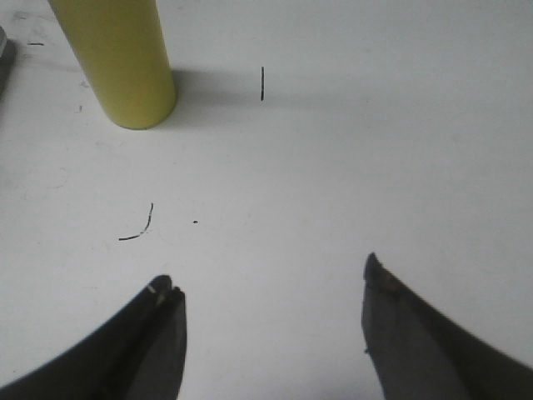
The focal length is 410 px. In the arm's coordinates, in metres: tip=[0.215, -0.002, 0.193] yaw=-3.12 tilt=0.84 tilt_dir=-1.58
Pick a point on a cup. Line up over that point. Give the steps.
Cup: at (113, 35)
Going straight down, the gripper lands at: (265, 361)
Offset right in the image ~ -0.091 m
Offset up in the image ~ 0.175 m
Image right, in the arm's axes = (cos(yaw), sin(yaw)) = (cos(-3.12), sin(-3.12)) = (-1.000, -0.022)
Image up, in the arm's axes = (-sin(yaw), cos(yaw)) = (0.022, -1.000)
Move = offset right * image right + offset up * image up = -0.091 * (-1.000, -0.022) + 0.175 * (0.022, -1.000) = (0.095, -0.173) m
Goal = tip + move = (0.215, -0.002) + (0.095, -0.173) = (0.310, -0.175) m
Length of the move = sqrt(0.095**2 + (-0.173)**2) = 0.197 m
Already lined up (within 0.02 m)? 0.197 >= 0.02, so no
